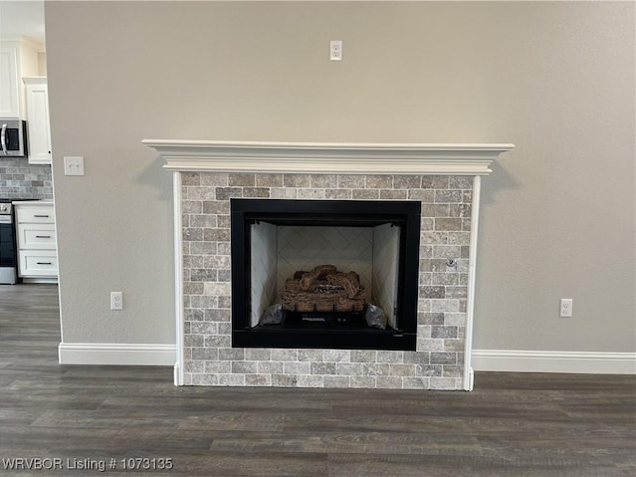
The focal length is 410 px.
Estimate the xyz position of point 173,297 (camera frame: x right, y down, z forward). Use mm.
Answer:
(-871, 355, 2460)

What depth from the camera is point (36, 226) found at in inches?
179

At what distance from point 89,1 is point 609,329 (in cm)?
355

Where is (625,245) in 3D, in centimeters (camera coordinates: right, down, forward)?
(180, 4, 239)

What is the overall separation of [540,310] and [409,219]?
3.42 ft

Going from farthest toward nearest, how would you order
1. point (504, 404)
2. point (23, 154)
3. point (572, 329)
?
point (23, 154), point (572, 329), point (504, 404)

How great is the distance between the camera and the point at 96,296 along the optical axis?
245 cm

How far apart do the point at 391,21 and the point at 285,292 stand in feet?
5.39

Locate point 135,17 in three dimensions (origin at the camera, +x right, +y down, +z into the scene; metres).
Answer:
(-1.02, -1.23, 2.28)

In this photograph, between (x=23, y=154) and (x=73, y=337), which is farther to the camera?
(x=23, y=154)

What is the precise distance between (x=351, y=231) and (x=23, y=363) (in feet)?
7.12

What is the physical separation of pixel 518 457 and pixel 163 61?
262 cm

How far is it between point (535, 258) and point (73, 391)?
8.78ft

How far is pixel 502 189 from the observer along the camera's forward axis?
7.72 feet

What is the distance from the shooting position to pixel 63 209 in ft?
7.83

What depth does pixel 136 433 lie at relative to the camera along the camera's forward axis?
5.84 ft

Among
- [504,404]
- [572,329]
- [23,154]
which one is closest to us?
[504,404]

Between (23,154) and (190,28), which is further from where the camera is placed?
(23,154)

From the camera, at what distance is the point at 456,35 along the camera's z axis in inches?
89.2

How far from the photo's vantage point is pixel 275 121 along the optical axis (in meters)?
2.34

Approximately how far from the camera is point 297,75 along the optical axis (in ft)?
7.55

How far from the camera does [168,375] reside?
2.35 m
